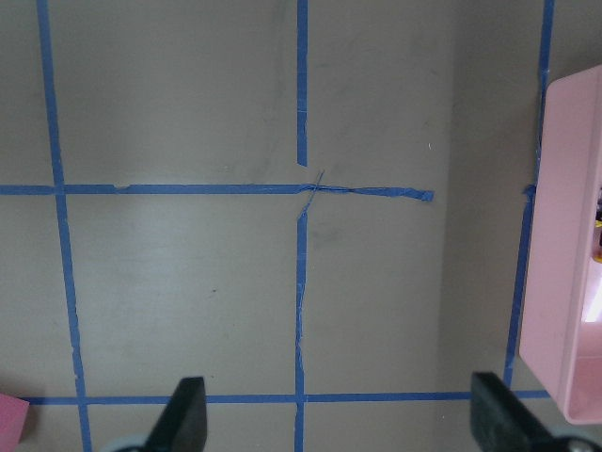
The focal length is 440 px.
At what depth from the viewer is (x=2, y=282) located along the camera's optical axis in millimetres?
452

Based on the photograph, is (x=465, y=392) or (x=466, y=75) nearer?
(x=466, y=75)

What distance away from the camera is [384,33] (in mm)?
414

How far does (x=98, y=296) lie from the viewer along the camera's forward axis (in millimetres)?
458

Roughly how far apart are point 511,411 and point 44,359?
49.5 centimetres

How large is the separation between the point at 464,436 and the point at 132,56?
543 millimetres

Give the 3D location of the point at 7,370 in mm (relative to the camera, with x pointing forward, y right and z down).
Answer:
(472, -321, 155)

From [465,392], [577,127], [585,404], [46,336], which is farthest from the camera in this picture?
[465,392]

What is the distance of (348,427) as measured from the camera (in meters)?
0.50

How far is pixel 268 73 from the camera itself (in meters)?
0.42

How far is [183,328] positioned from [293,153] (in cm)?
22.0

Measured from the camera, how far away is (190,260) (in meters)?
0.45

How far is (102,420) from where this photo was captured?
487mm

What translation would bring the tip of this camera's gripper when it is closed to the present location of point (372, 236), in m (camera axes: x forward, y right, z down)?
(0.294, 0.061, -0.048)

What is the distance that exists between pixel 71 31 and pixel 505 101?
1.382 feet

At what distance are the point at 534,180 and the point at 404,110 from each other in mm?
154

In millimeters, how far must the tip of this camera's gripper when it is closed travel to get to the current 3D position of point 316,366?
336

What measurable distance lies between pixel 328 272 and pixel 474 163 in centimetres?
18.6

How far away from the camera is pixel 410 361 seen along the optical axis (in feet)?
1.59

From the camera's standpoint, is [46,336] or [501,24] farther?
[46,336]

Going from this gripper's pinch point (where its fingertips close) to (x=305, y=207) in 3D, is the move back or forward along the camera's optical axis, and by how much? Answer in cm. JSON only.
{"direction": "forward", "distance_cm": 28.6}

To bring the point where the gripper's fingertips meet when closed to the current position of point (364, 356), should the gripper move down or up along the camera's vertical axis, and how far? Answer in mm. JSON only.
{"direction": "down", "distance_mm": 84}

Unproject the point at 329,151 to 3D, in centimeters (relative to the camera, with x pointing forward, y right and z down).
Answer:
(43.6, 2.7, -7.6)

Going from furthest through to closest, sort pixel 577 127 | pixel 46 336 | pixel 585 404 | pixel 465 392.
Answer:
pixel 465 392, pixel 46 336, pixel 585 404, pixel 577 127

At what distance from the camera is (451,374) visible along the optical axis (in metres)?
0.49

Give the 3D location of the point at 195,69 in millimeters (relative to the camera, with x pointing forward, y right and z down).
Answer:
(415, -102, -151)

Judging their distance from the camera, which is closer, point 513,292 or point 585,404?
point 585,404
